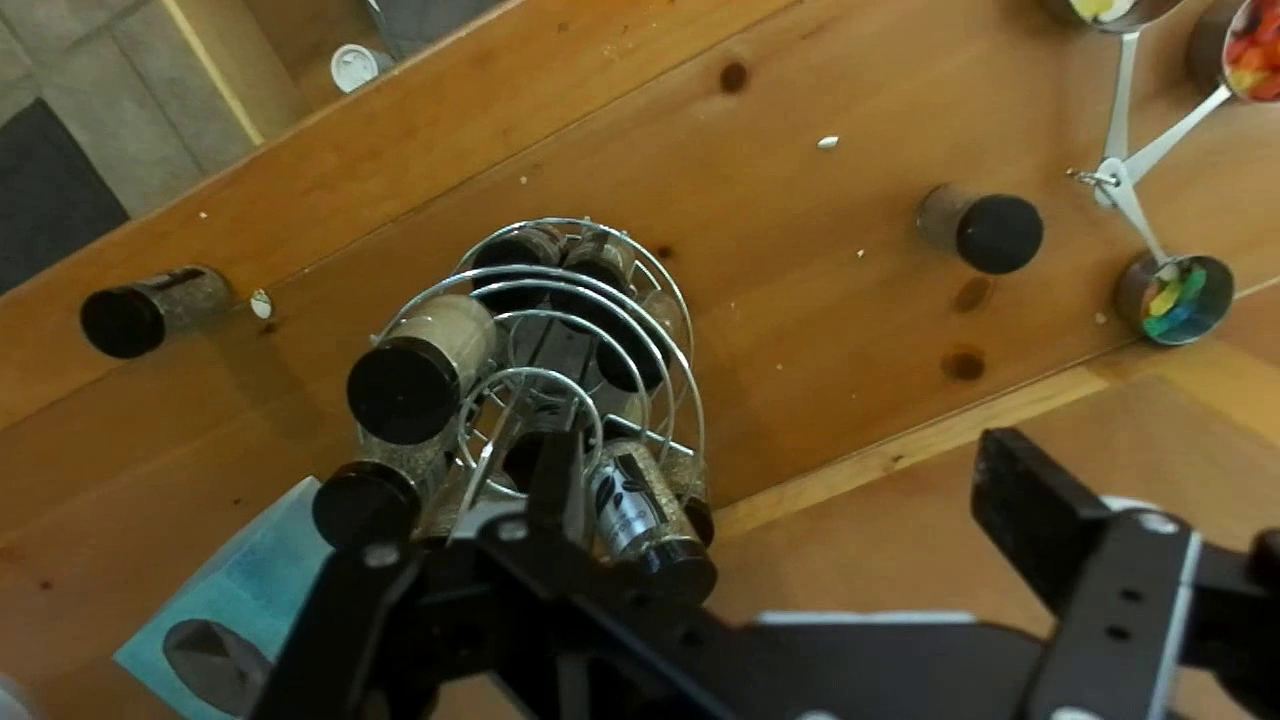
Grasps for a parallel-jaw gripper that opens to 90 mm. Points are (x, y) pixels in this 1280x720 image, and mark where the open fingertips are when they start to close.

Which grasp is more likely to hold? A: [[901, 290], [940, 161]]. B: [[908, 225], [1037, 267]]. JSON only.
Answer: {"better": "B", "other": "slips"}

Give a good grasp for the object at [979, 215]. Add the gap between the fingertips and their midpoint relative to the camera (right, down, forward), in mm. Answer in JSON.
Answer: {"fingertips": [[955, 278], [1008, 175]], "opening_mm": 65, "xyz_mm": [198, -81, 434]}

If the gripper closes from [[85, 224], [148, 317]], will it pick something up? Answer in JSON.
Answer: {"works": false, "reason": "finger_hits_object"}

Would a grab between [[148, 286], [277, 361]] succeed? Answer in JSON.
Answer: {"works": false, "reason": "finger_hits_object"}

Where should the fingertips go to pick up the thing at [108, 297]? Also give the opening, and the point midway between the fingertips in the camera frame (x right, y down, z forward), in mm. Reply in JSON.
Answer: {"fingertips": [[120, 266], [176, 357]], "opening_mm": 64, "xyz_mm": [-315, -33, 466]}

